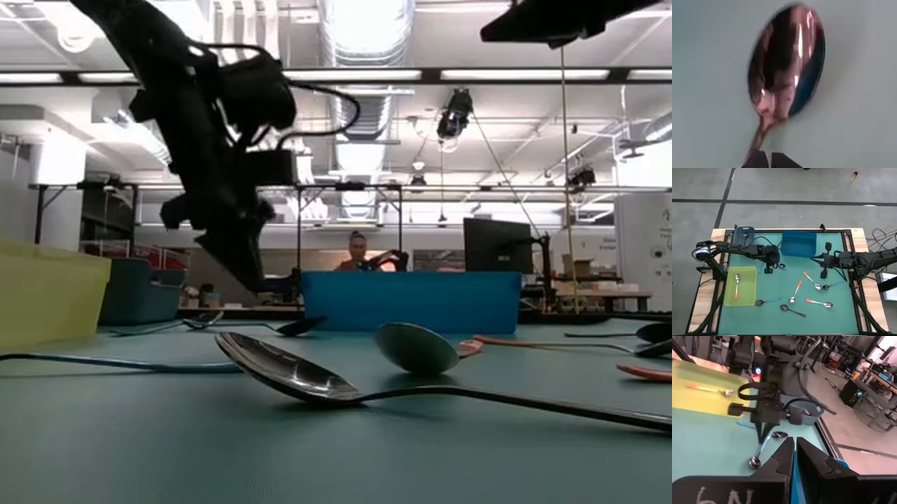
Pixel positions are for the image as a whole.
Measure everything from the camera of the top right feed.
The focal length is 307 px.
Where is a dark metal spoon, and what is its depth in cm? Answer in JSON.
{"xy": [787, 61], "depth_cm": 13.5}
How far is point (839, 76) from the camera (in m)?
0.148
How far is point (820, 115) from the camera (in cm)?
14.8
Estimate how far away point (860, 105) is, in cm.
14.6
